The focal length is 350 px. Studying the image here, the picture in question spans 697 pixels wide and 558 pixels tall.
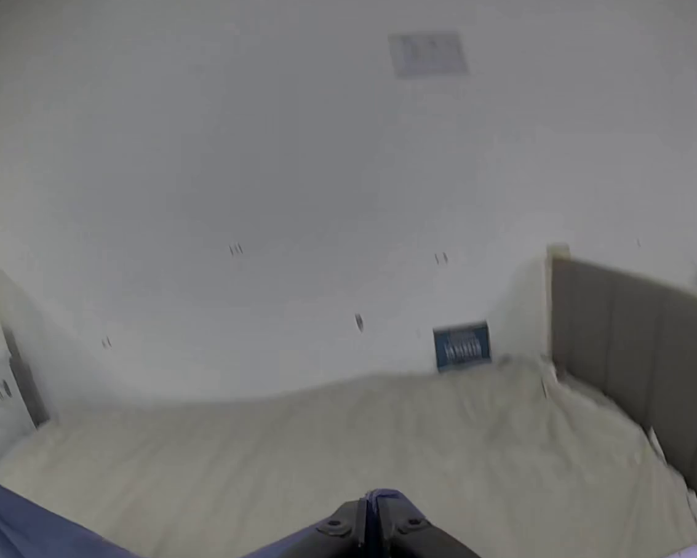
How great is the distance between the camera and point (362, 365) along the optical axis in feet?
3.565

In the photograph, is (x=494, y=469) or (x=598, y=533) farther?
(x=494, y=469)

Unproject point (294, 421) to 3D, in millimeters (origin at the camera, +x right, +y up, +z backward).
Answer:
(-146, -365, -848)

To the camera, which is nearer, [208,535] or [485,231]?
[208,535]

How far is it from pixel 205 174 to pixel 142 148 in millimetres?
285

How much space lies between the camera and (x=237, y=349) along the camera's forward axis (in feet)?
3.647

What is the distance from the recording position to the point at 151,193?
3.495 ft

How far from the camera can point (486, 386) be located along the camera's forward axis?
2.735 ft

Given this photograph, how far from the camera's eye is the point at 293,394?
41.02 inches

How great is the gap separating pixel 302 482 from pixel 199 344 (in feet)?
2.289

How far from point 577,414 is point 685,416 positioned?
0.255 meters

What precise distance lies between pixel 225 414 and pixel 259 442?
248mm

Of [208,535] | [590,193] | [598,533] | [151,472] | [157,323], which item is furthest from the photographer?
[157,323]

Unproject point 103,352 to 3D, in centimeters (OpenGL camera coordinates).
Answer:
(-98.6, -23.8, -116.3)

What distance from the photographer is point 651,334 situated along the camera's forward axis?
45.7 centimetres

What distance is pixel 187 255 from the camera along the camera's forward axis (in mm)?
1085

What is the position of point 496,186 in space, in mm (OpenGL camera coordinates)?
(438, 297, -986)

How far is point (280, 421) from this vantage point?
863mm

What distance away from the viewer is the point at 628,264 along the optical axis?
38.19 inches

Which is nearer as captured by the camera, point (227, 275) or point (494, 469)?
point (494, 469)

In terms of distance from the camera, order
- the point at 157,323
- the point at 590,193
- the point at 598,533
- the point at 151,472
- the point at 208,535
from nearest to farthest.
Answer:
the point at 598,533 → the point at 208,535 → the point at 151,472 → the point at 590,193 → the point at 157,323

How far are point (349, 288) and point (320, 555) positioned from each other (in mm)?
1000

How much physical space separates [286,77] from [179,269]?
0.697 metres
